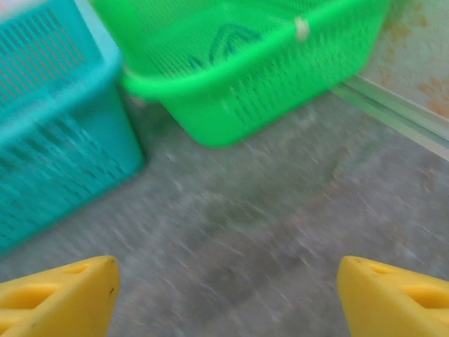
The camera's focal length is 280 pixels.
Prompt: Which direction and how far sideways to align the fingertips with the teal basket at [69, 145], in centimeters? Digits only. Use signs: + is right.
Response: -10.8

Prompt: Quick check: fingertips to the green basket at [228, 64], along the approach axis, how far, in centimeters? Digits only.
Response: 10.6

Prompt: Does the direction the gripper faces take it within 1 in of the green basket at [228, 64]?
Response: no

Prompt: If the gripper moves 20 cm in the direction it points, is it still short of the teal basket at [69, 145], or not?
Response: no

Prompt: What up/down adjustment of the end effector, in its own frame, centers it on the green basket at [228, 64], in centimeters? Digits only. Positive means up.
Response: 5.5

